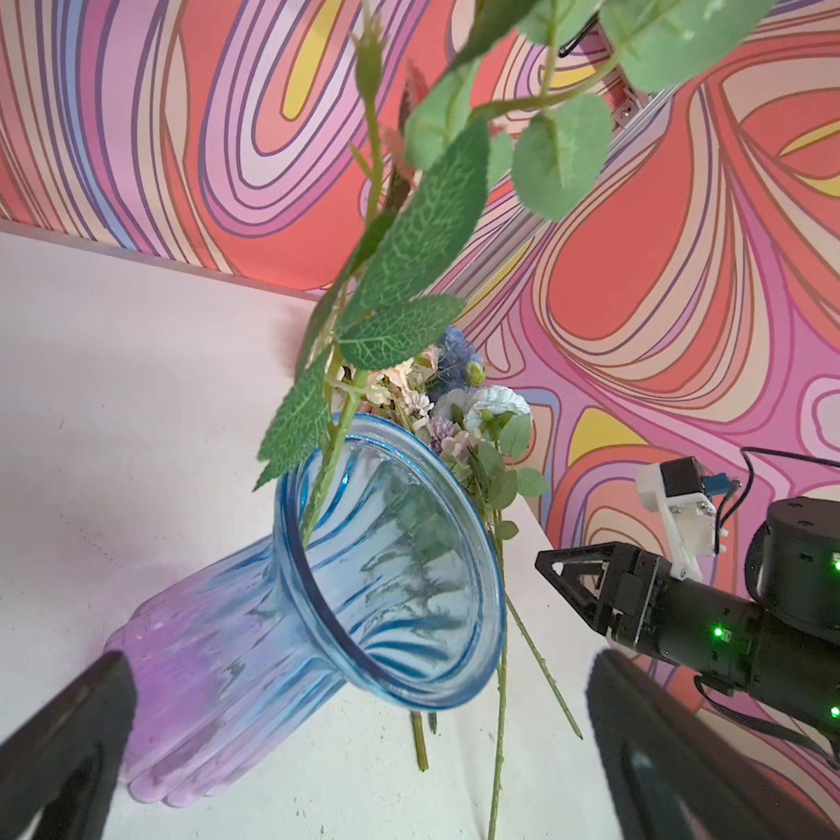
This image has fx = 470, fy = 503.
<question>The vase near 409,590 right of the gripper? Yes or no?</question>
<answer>yes</answer>
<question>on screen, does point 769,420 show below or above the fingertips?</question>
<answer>above</answer>
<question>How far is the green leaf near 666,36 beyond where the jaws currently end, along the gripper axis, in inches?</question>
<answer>3.2 in</answer>
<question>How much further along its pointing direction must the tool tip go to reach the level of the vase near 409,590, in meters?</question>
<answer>0.080 m</answer>
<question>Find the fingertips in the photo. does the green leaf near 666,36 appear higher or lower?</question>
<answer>higher</answer>
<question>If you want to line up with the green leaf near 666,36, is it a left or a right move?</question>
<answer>right</answer>
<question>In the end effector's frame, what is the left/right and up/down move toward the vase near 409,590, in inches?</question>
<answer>right 0.9 in / down 2.3 in</answer>
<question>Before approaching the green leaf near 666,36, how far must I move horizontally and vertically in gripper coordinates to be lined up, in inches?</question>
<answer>right 3.1 in / up 4.5 in</answer>
